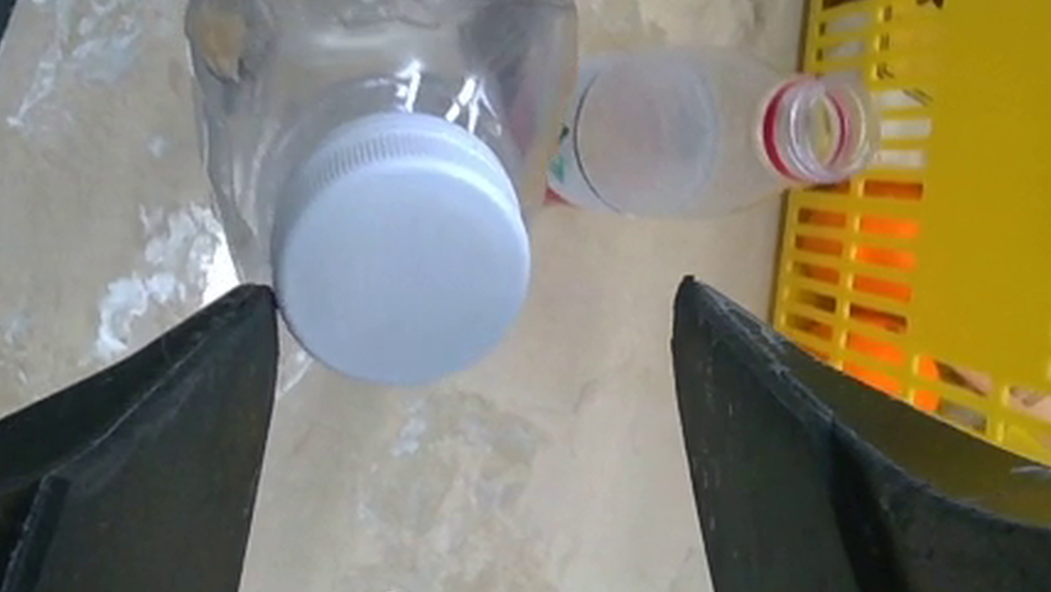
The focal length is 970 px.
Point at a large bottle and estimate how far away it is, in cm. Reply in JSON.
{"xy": [389, 62], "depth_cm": 18.3}
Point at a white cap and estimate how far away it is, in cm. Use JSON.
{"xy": [403, 261], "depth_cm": 14.2}
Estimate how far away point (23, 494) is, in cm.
7.1
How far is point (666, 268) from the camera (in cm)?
52.2
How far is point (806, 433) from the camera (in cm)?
8.9
